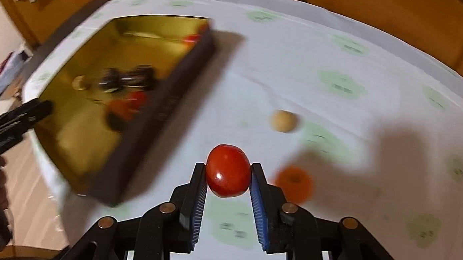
[request] A robot reported the small orange at (294, 183) as the less distant object compared with the red cherry tomato at (228, 175). Was that report accurate? Return JSON.
[reply] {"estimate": "no"}
[request] If detections are sorted by top-left-origin y in descending order, which comes first, the loose tan longan or the small orange at (294, 183)? Return JSON.
[reply] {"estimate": "the small orange"}
